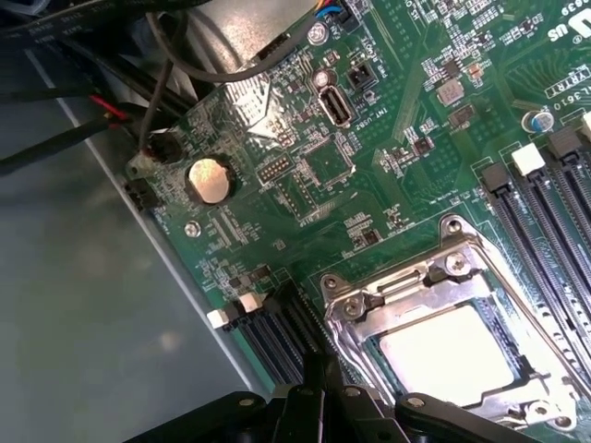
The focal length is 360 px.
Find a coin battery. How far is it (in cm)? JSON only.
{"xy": [208, 180], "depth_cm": 16.0}
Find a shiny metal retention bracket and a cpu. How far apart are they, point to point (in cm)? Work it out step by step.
Shiny metal retention bracket: at (462, 268), depth: about 13.7 cm
Cpu: at (452, 354), depth: about 14.6 cm
Difference across the image: about 3.6 cm
Depth difference = 14.6 - 13.7 = 0.9 cm
Distance = sqrt(difference across the image^2 + depth difference^2) = sqrt(3.6^2 + 0.9^2) = 3.7 cm
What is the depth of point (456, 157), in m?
0.132
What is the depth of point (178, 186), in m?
0.172
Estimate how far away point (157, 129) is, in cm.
16.2
